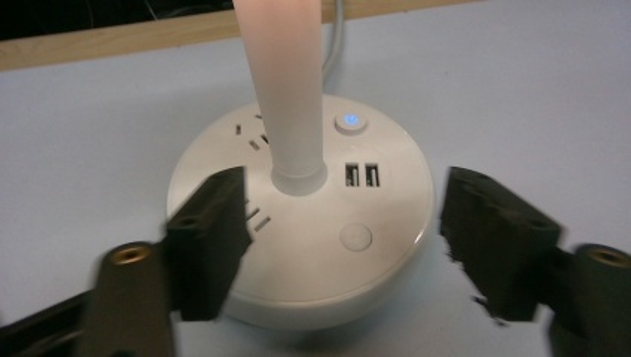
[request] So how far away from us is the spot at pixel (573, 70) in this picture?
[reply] around 23.3 centimetres
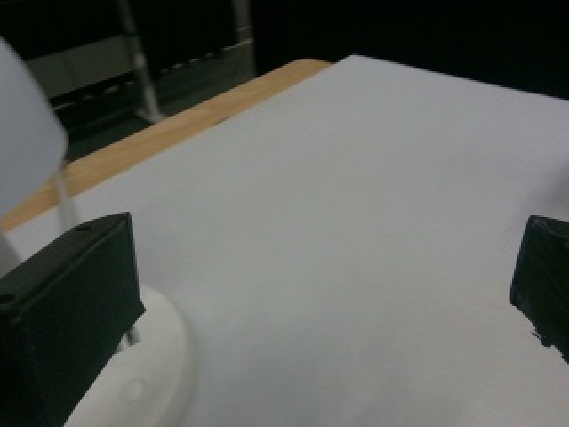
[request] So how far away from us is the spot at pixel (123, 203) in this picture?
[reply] around 33.9 centimetres
